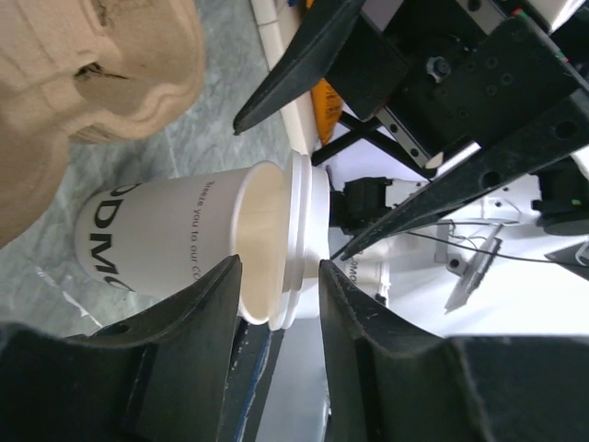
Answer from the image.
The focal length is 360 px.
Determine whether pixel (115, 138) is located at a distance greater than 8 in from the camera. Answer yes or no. No
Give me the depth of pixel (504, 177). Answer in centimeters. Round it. Approx. 16 cm
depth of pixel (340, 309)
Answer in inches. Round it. Approx. 4 in
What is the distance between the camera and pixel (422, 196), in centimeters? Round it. Approx. 17 cm
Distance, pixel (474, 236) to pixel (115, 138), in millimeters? Approx. 932 mm
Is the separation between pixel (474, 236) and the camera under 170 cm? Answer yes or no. Yes
